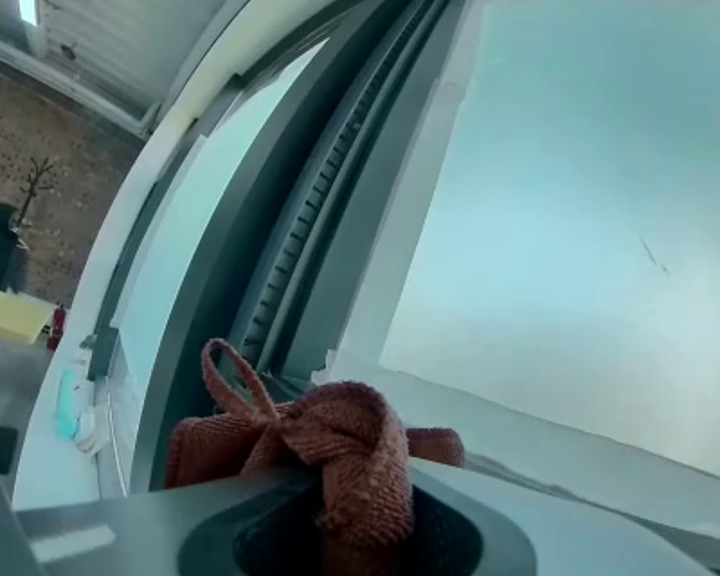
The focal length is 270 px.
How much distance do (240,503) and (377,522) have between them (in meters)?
0.038

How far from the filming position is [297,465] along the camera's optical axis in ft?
0.254

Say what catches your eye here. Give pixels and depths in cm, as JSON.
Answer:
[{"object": "cloth", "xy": [315, 447], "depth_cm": 7.3}]

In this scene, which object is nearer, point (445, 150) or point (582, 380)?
point (582, 380)

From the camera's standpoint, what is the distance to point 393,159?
0.273 metres

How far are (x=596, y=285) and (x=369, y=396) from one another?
166 millimetres

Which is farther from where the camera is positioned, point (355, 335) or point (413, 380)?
point (355, 335)

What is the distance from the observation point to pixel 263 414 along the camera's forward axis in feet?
0.295

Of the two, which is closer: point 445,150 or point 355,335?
point 355,335

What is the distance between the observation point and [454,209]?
9.11 inches

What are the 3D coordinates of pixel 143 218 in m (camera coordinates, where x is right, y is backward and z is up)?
(-1.500, -1.612, 0.522)

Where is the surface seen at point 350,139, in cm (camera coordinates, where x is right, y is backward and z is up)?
(-0.9, -24.1, 13.8)

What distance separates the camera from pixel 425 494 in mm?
62

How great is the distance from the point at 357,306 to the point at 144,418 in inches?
9.39

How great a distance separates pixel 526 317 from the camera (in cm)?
16.2

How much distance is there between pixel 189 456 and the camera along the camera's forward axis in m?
0.082

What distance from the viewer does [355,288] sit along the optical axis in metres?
0.256

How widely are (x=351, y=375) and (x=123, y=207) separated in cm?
292.7
